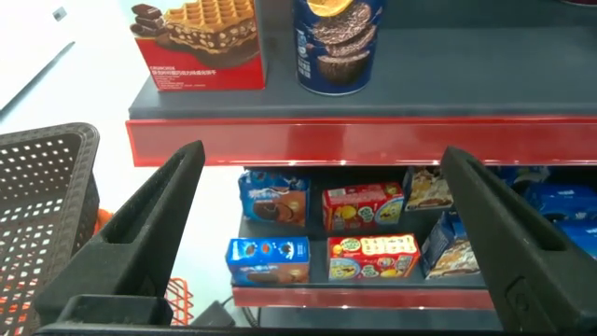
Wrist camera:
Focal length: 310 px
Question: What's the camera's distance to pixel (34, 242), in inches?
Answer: approx. 12.6 in

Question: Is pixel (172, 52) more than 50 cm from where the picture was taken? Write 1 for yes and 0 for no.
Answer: 0

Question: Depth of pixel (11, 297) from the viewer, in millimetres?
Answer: approx. 283 mm

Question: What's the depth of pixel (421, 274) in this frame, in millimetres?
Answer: approx. 549 mm

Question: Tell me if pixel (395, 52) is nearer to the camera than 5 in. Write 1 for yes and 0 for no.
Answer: 0

